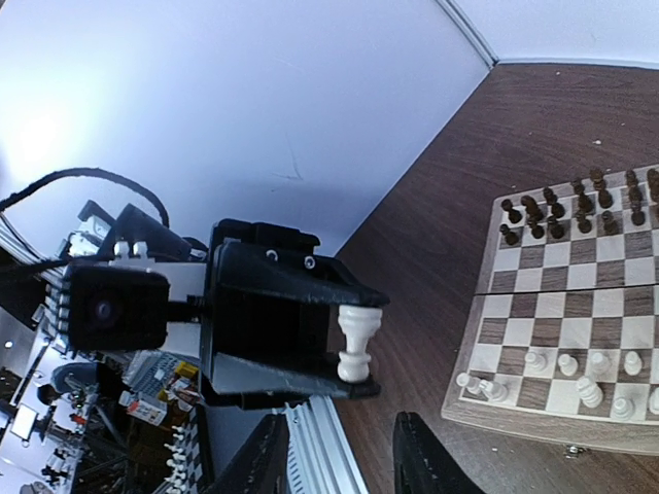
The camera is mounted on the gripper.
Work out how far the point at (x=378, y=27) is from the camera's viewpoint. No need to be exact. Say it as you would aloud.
sixty-two centimetres
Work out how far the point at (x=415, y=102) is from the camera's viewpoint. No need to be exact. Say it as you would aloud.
seventy-one centimetres
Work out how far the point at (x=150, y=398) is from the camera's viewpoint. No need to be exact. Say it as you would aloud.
seventy-seven centimetres
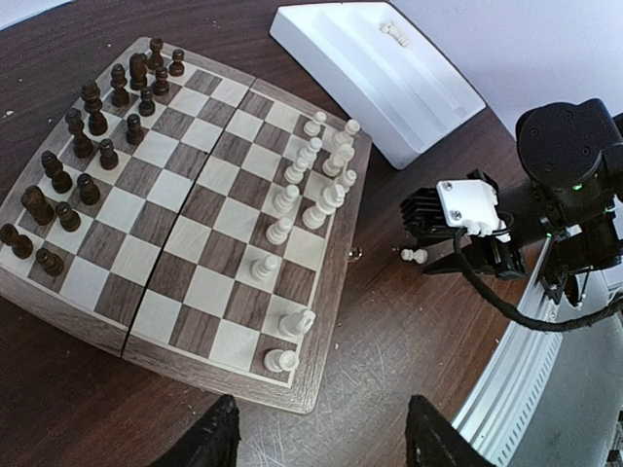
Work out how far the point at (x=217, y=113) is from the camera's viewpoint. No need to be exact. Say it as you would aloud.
twenty-eight centimetres
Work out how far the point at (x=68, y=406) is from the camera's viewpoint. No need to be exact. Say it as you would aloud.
seventeen centimetres
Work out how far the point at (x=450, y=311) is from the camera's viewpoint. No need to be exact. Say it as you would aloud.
thirty-four centimetres
